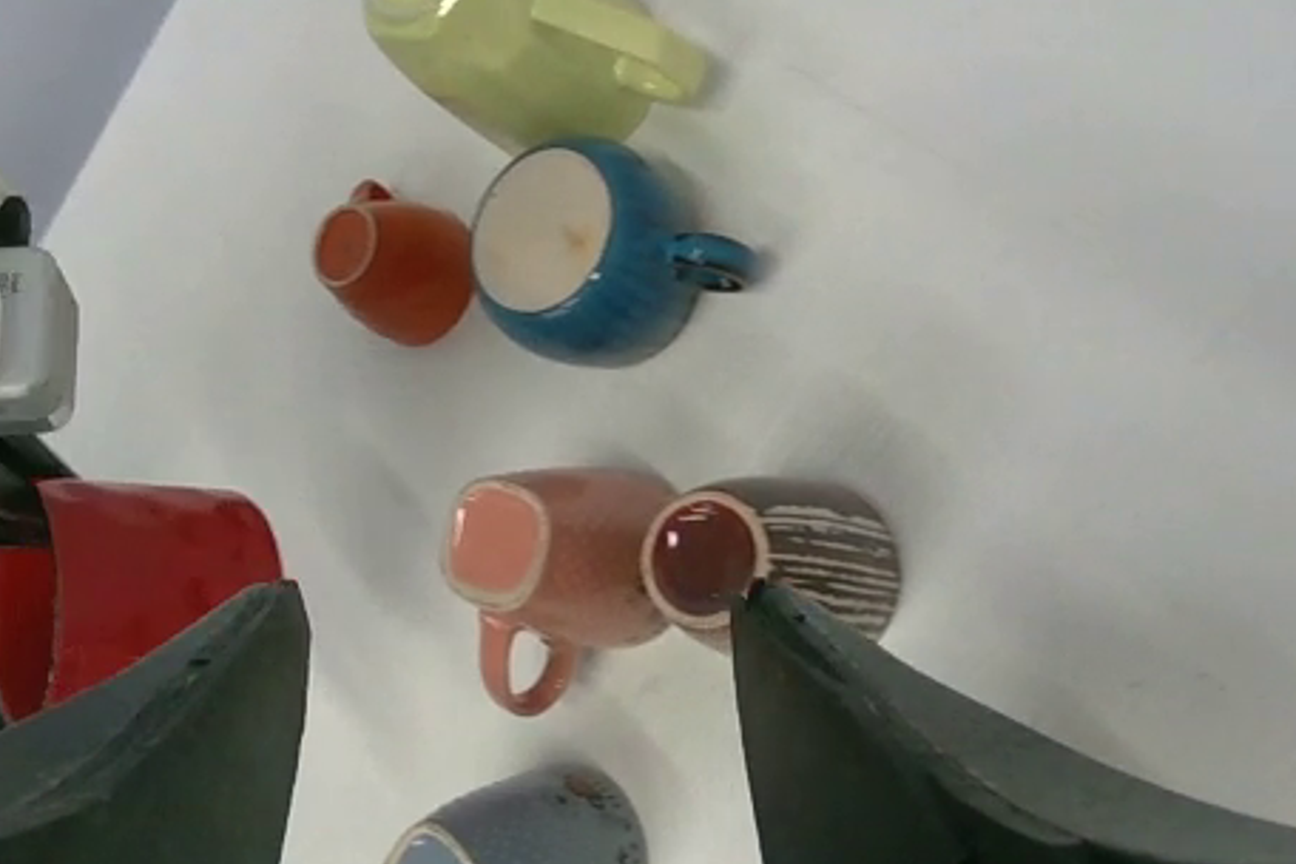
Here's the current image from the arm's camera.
**If the arm on the image's right takes whichever of the two is further right, which does it take, the blue mug near column 592, row 271 or the orange mug near column 390, row 257?
[A] the blue mug [B] the orange mug**
A

**Taking the top-left corner as the origin, which would have the maximum y pixel coordinate, the blue mug near column 592, row 271 or the red mug near column 143, row 561?
[A] the red mug [B] the blue mug**
A

**From the camera's view, the space between the brown mug near column 814, row 535 and the red mug near column 143, row 561 lies on which side of the red mug near column 143, row 561, right or left?
[A] right [B] left**
A

**The arm must reach the brown mug near column 814, row 535, starting from the orange mug near column 390, row 257; which direction across the image is that, right or left?
[A] right [B] left**
A

**Which way would a fan aimed from the red mug near column 143, row 561 at the blue mug near column 592, row 271 push the air, right or left as seen by the camera?
[A] right [B] left**
A

